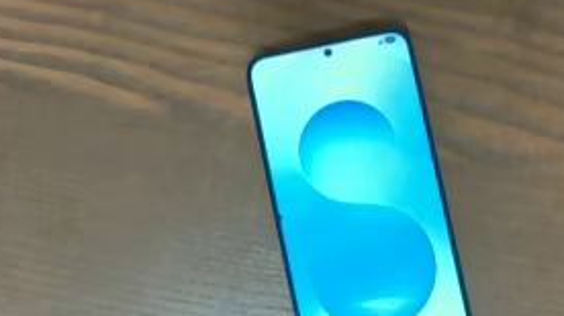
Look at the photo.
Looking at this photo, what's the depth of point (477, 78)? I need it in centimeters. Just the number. 30.0
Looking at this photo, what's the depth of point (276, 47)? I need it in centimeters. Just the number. 30.7
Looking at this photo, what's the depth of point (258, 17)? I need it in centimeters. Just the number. 30.8
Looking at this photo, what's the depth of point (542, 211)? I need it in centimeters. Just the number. 29.4
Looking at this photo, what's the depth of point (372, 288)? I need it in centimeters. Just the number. 28.9
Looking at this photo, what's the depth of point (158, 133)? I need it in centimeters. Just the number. 30.8
